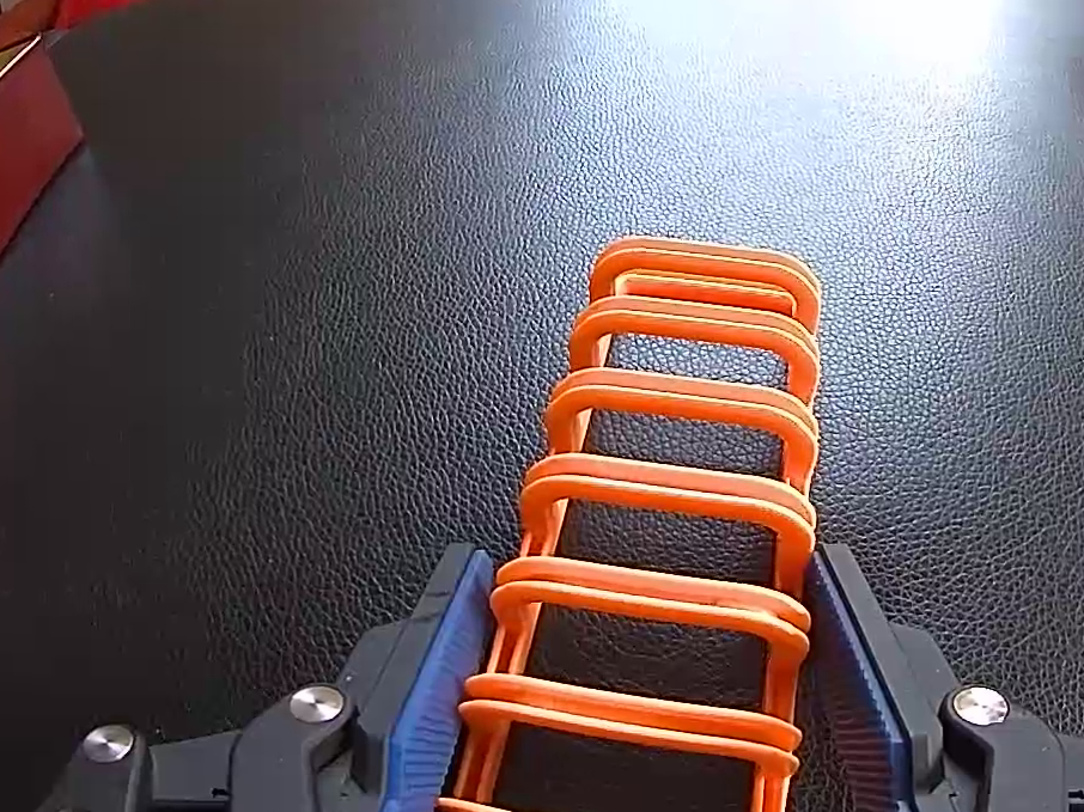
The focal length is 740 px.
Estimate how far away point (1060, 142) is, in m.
0.23
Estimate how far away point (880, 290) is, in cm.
18.0
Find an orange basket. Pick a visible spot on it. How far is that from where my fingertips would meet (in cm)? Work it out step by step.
Where the fingertips would meet: at (649, 573), depth ≈ 12.9 cm
Orange basket: at (669, 290), depth ≈ 14.7 cm
Forward = object depth − fingertip depth = 14.7 − 12.9 = 1.8 cm
Right of the fingertips ≈ 0.4 cm
Down from the fingertips ≈ -5.3 cm
Total distance = √(forward² + right² + down²) = √(1.8² + 0.4² + (-5.3)²) = 5.6 cm
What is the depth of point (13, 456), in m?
0.15
